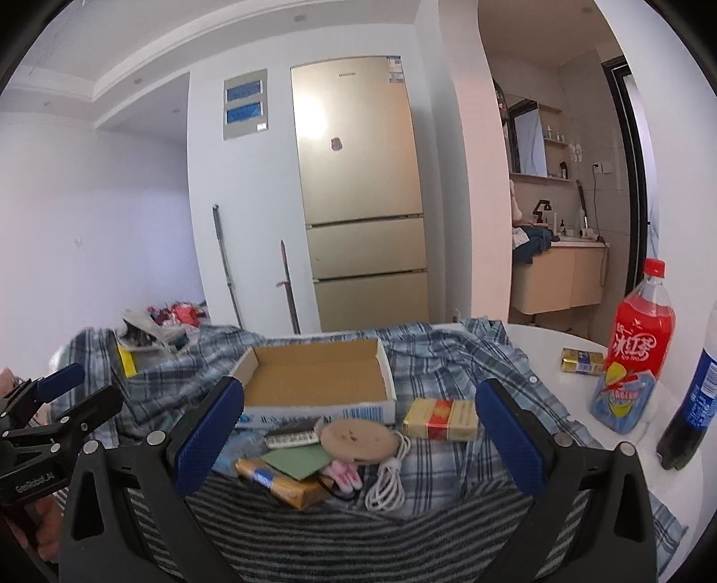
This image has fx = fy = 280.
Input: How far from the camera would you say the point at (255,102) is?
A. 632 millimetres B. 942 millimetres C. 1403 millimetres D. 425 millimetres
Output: C
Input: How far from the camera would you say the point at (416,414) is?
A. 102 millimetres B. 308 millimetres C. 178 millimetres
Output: B
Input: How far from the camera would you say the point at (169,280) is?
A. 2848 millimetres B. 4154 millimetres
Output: A
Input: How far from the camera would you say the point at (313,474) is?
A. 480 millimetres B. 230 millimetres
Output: B
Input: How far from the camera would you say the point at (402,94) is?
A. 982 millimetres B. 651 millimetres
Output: A
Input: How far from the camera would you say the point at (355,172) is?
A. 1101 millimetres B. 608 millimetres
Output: A
